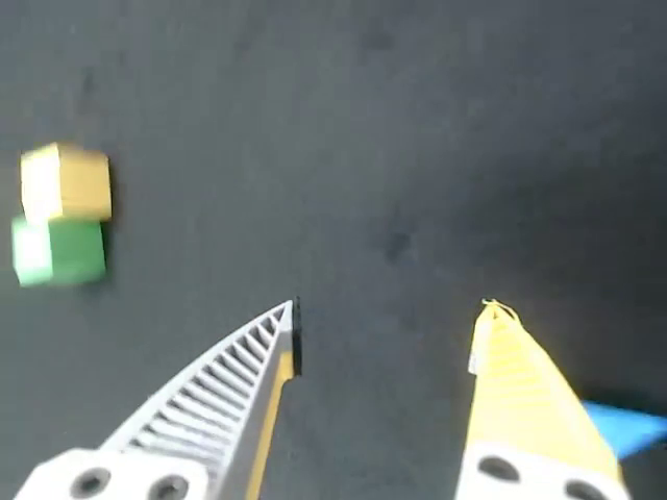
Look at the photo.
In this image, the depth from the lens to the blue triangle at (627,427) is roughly 12.5 cm.
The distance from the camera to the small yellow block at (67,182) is 23.7 cm.
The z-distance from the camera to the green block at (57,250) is 23.8 cm.
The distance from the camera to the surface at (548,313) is 13.9 cm.
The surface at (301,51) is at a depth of 17.9 cm.
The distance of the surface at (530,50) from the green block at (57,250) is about 22.5 cm.
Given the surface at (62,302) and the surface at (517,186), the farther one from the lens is the surface at (62,302).
